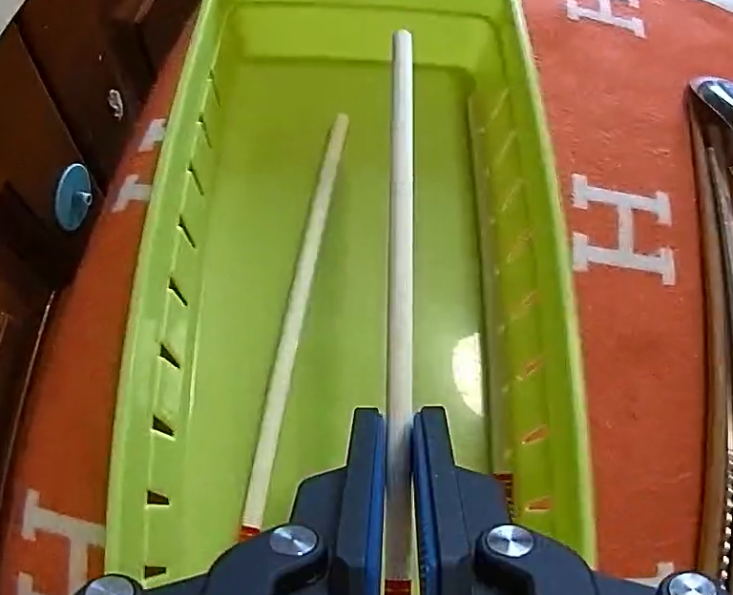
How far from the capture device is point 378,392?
18.4cm

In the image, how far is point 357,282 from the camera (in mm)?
199

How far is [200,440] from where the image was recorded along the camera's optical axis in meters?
0.173

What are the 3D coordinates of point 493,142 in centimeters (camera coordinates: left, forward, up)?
(-4.7, 21.0, 5.8)

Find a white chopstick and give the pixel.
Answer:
(399, 204)

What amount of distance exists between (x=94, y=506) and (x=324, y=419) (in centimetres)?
8.0

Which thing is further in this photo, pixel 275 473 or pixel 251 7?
pixel 251 7

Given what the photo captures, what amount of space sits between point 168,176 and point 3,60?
0.394 ft

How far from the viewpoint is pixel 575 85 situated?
0.247 metres

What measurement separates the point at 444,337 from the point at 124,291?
0.364 feet

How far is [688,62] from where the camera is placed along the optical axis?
0.265m

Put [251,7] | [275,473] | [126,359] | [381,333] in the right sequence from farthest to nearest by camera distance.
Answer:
[251,7], [381,333], [275,473], [126,359]

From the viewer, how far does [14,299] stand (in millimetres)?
259

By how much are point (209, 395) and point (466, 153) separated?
0.131 m

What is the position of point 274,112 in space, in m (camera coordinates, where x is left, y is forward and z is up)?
(0.037, 0.225, 0.074)

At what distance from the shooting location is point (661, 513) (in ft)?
0.573

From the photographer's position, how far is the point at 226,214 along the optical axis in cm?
20.5

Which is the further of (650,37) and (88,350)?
(650,37)
